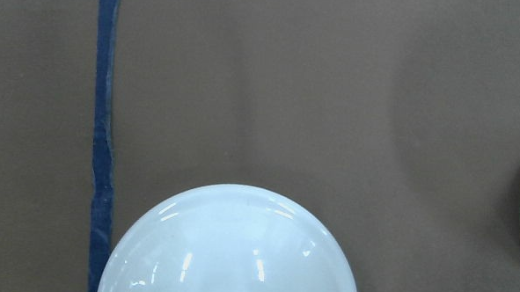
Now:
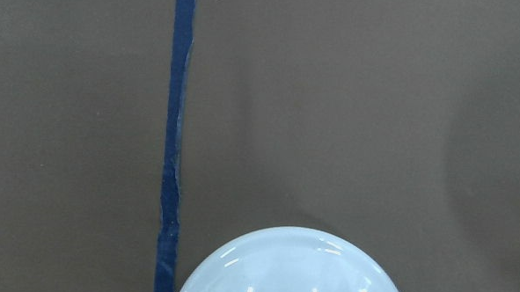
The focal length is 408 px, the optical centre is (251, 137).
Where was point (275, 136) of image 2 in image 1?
[212, 92]
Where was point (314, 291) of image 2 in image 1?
[255, 251]
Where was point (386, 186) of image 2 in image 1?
[330, 139]
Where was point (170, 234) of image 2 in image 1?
[104, 199]
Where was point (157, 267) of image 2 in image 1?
[91, 235]
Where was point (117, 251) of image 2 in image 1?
[48, 220]
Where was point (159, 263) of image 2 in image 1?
[94, 230]
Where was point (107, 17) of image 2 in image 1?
out of view
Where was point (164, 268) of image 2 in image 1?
[99, 235]
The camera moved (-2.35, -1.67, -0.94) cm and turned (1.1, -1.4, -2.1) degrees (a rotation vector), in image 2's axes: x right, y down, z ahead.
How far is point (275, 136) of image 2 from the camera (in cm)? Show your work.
Same point in image 1: (212, 92)
Lens distortion: small
With the camera's turn undone = (212, 92) rotated by (-1.1, 1.4, 2.1) degrees = (224, 99)
Disparity in x = 224 - 275 = -51 px
Pixels from centre = 224 - 251 = -27 px
Depth = (focal length * move right - pixels from centre * move ahead) / disparity = (408 * (-2.35) - (-27) * (-0.94)) / (-51) = (-958.8 - 25.38) / (-51) = -984.18 / (-51) = 19.3 cm
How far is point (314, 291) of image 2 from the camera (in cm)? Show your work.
Same point in image 1: (255, 251)
Lens distortion: small
With the camera's turn undone = (255, 251) rotated by (-1.1, 1.4, 2.1) degrees = (261, 260)
Disparity in x = 261 - 314 = -53 px
Pixels from centre = 261 - 251 = 10 px
Depth = (focal length * move right - pixels from centre * move ahead) / disparity = (408 * (-2.35) - 10 * (-0.94)) / (-53) = (-958.8 - (-9.4)) / (-53) = -949.4 / (-53) = 17.9 cm
